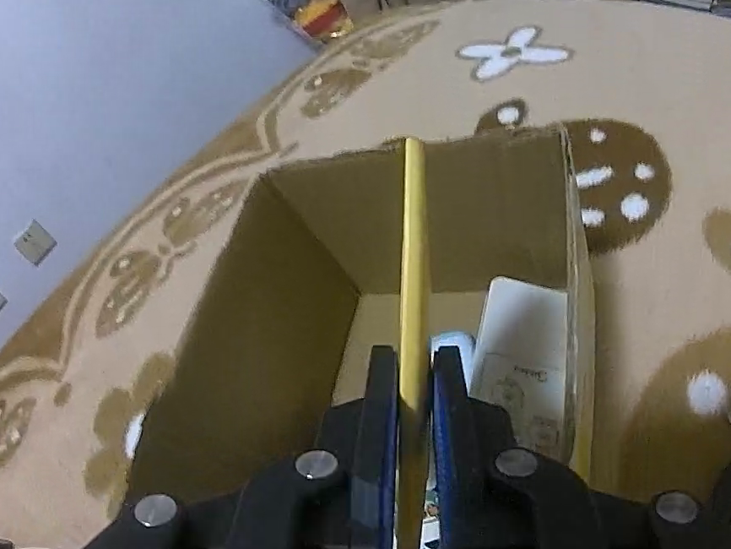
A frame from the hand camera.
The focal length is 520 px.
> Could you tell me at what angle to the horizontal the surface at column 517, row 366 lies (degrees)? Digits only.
23
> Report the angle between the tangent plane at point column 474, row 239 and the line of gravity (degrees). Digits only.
0
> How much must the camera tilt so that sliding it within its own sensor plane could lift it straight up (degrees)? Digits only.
44
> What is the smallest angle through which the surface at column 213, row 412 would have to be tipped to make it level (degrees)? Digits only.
87
